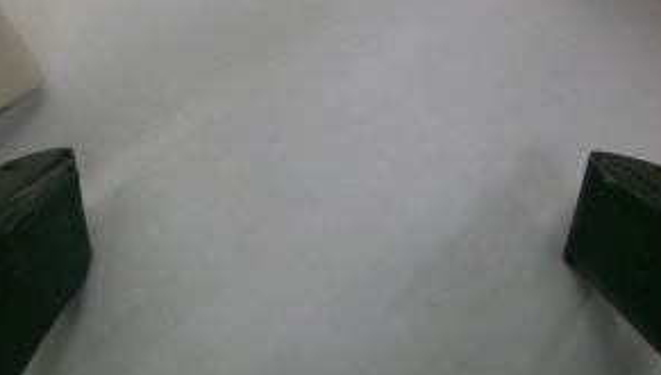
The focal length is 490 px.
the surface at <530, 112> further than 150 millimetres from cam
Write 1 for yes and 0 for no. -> 0
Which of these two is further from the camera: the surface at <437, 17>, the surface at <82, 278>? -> the surface at <437, 17>
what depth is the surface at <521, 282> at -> 98 millimetres
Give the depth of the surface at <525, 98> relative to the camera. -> 115 millimetres
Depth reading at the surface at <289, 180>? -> 101 millimetres
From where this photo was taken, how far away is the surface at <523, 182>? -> 106 millimetres
